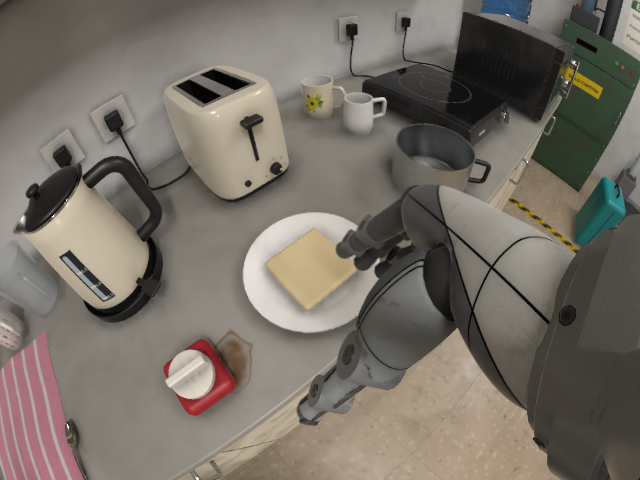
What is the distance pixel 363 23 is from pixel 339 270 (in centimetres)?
84.6

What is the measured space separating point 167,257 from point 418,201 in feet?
1.52

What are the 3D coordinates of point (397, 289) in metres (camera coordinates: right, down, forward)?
(0.024, 0.015, 0.086)

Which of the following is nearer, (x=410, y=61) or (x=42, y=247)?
(x=42, y=247)

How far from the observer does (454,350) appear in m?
1.14

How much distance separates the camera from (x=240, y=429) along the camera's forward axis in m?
0.29

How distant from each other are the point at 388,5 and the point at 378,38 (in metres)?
0.14

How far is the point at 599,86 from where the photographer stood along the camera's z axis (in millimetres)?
1091

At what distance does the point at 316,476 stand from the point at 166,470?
904 mm

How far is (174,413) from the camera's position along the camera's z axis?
0.986 feet

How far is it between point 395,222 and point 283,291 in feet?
0.91

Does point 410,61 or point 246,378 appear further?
point 410,61

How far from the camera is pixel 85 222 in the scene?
284 mm

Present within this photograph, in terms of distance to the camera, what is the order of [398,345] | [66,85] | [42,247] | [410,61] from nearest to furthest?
[398,345], [42,247], [66,85], [410,61]

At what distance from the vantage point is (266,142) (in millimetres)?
467

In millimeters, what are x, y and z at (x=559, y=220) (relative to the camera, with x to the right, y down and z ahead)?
(1709, -139, 1537)

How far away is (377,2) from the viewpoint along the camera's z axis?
71.7 cm

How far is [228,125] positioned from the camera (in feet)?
1.31

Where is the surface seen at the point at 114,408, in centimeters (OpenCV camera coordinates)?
(-30.6, 25.1, 29.5)

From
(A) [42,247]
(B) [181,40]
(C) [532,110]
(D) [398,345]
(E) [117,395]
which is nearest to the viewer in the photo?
(D) [398,345]

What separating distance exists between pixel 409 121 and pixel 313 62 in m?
0.35

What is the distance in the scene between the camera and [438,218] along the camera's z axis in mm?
93

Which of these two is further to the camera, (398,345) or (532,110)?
(532,110)
